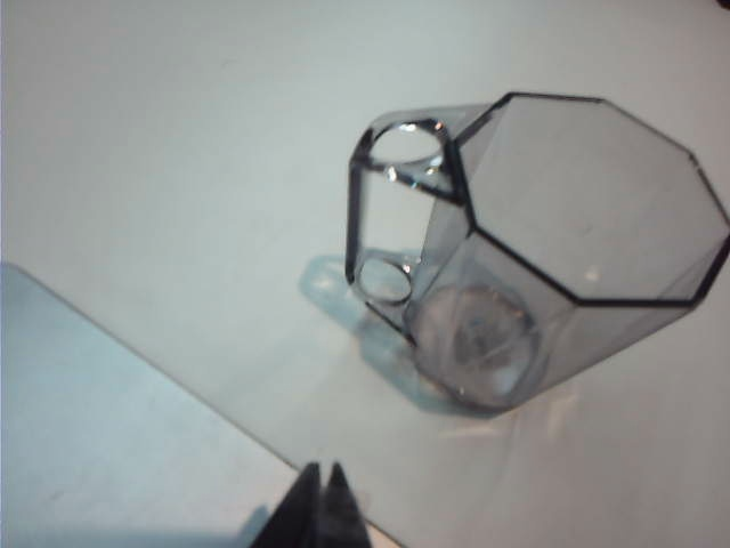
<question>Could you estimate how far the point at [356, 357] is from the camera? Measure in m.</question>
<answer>0.215 metres.</answer>
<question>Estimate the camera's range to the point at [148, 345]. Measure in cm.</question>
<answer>20.5 centimetres.</answer>
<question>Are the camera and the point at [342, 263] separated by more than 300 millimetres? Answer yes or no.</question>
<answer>No.</answer>
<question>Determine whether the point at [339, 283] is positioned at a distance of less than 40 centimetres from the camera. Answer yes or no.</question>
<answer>Yes.</answer>
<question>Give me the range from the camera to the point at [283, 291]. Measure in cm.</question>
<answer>22.7 centimetres.</answer>
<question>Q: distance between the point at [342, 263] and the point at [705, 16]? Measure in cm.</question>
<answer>39.7 centimetres.</answer>
